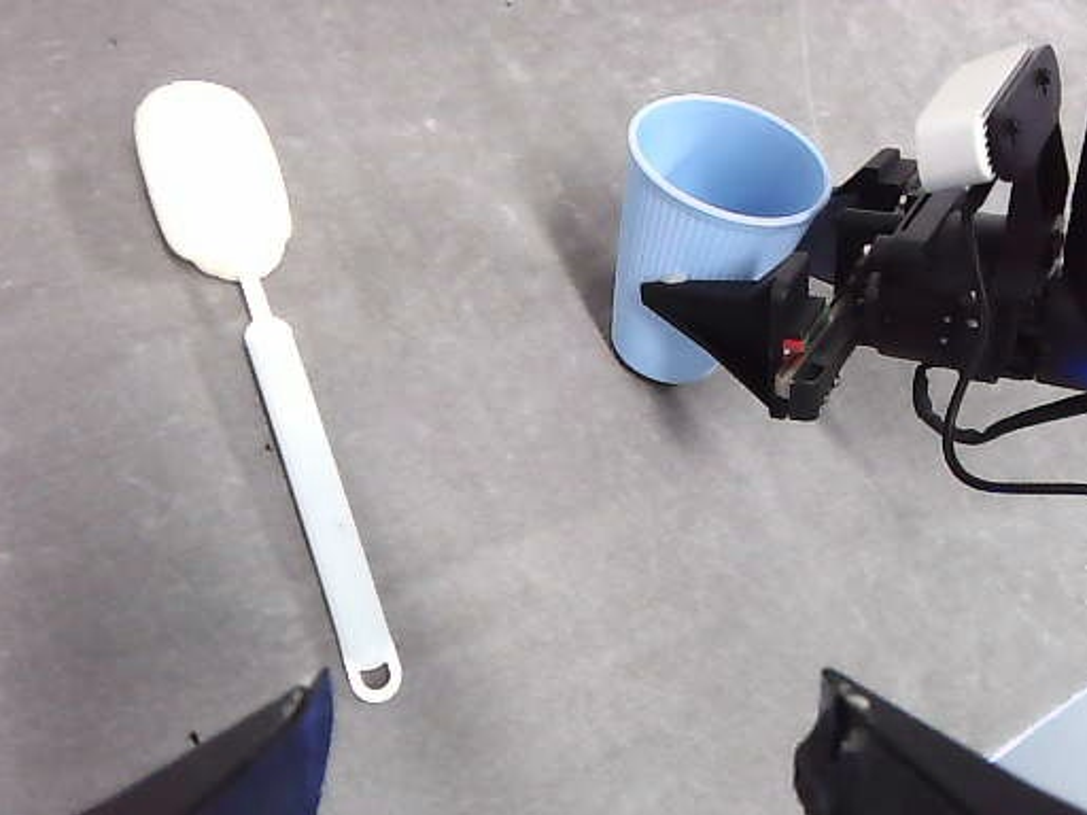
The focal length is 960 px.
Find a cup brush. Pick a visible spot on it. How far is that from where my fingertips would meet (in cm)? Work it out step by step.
Where the fingertips would meet: pixel (573, 705), depth ≈ 13.3 cm
Cup brush: pixel (313, 510), depth ≈ 37.3 cm
Forward = object depth - fingertip depth = 37.3 - 13.3 = 24.0 cm
Right of the fingertips ≈ -10.1 cm
Down from the fingertips ≈ -2.7 cm
Total distance = sqrt(forward^2 + right^2 + down^2) = sqrt(24.0^2 + (-10.1)^2 + (-2.7)^2) = 26.2 cm
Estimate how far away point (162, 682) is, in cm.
34.4
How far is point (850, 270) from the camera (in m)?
0.385
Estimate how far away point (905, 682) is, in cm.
43.6
